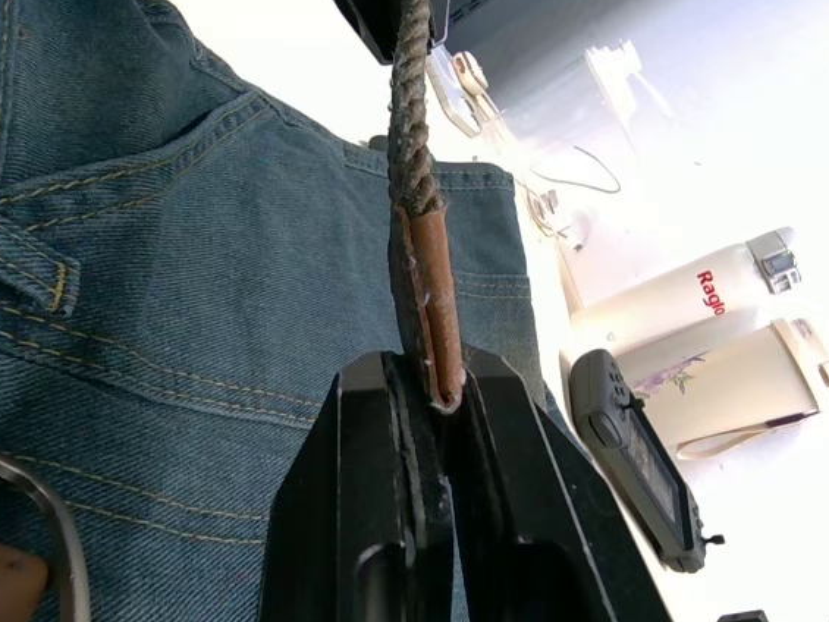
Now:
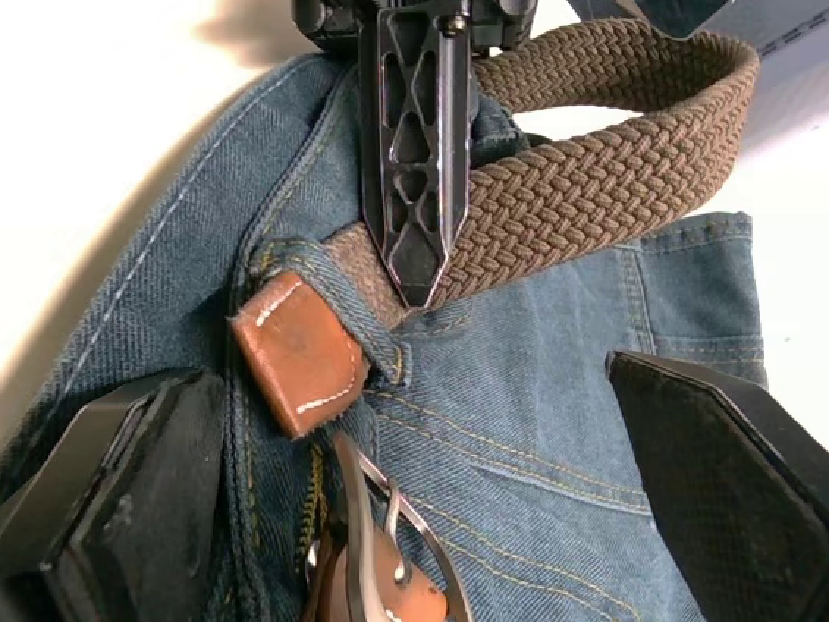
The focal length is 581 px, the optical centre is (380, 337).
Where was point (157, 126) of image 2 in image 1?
out of view
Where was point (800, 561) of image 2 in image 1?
on the gripper
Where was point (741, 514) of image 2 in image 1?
on the gripper
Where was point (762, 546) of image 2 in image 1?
on the gripper
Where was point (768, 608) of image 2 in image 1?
on the gripper
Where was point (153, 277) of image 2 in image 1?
out of view
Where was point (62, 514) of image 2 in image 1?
on the gripper
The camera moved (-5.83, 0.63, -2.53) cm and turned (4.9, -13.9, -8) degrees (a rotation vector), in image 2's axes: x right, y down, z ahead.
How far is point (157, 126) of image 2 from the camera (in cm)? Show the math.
Match in image 1: out of view, so can't triangulate
Estimated depth ≈ 12.7 cm
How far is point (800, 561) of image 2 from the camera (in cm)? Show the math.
Match in image 1: it moves with the camera, so can't triangulate
Estimated depth ≈ 5.9 cm
